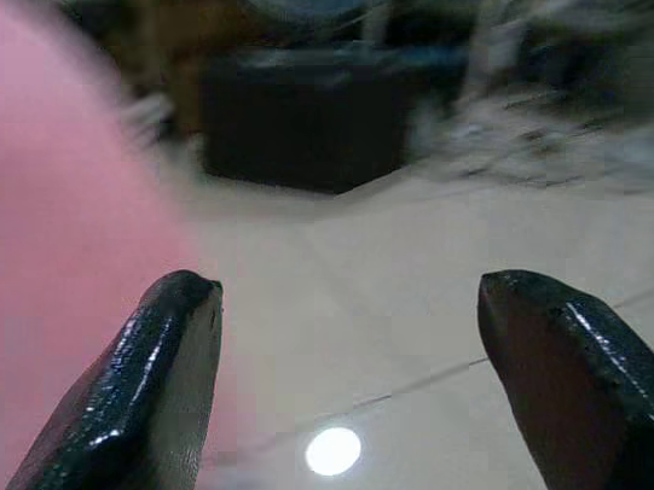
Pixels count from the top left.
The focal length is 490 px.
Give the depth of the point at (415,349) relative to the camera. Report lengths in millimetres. Approximately 815 millimetres.
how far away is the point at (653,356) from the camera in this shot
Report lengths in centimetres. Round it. Approximately 7 centimetres.
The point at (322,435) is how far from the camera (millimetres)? Approximately 668 millimetres.
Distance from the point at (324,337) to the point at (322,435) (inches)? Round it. Approximately 7 inches.
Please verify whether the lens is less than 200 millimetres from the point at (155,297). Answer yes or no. Yes.
